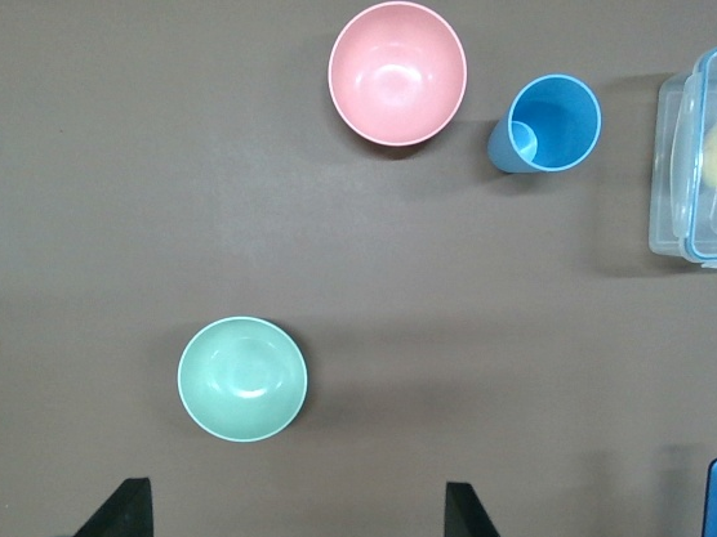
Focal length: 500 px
fingertips to the bowl near x=243, y=370, forward component along the gripper's axis only? Report lengths in millimeters.
Answer: 400 mm along the approach axis.
aim check on the bowl near x=243, y=370, tolerance 50 mm
Answer yes or no.
Answer: No
